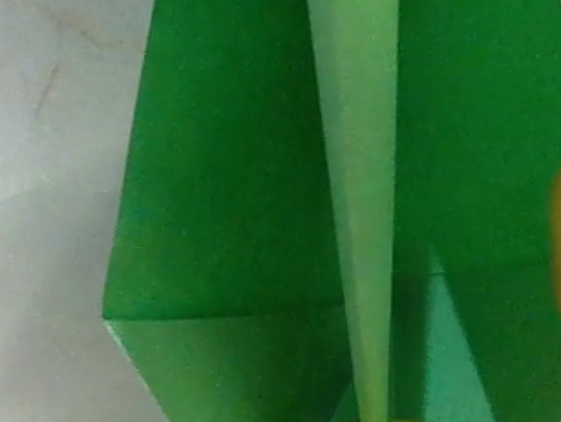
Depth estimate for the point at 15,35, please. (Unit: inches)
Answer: 3.2 inches
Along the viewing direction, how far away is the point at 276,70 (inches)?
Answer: 3.6 inches
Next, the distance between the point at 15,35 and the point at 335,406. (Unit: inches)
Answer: 2.5 inches
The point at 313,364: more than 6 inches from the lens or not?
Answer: No
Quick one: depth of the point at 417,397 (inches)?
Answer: 4.0 inches
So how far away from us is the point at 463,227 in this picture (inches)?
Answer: 3.9 inches
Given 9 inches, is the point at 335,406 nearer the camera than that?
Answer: Yes
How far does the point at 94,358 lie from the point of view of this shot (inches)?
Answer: 3.8 inches
